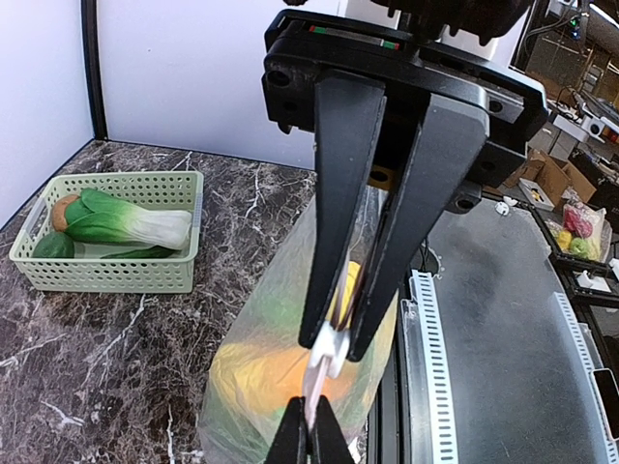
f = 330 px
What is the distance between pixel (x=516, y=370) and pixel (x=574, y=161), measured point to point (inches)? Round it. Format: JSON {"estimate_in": 141}
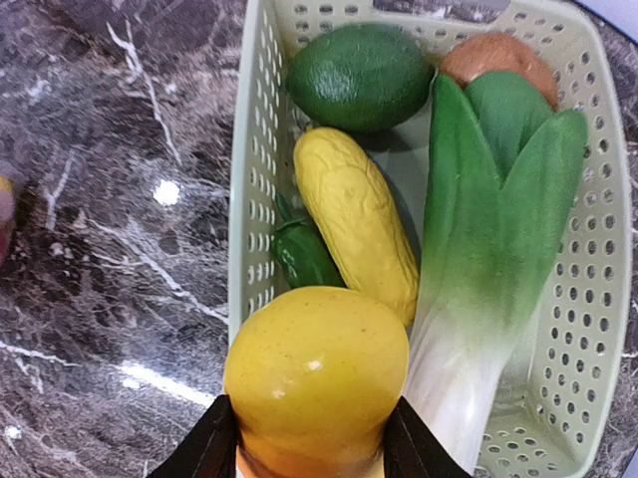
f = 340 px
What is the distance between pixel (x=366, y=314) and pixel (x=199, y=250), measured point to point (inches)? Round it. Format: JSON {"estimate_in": 7}
